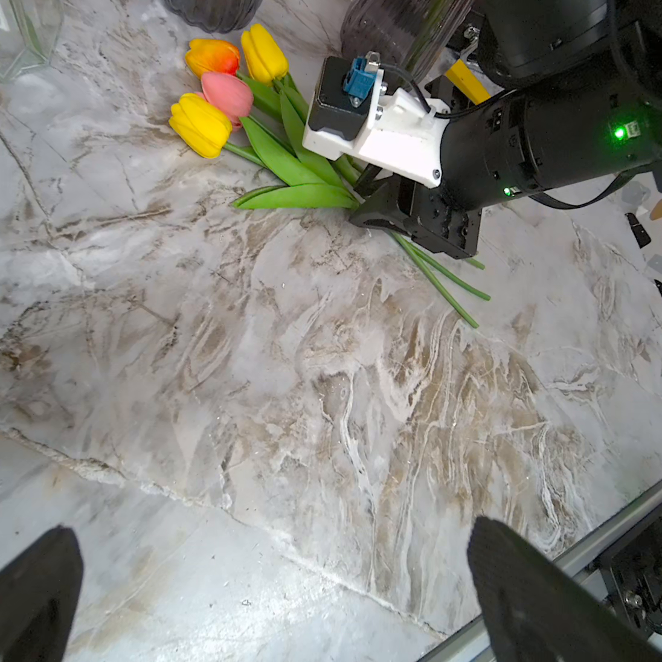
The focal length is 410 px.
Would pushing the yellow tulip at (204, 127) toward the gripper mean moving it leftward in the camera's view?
no
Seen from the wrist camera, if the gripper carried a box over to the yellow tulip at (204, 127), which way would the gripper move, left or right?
left
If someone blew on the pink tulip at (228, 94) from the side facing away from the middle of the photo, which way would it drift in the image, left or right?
right
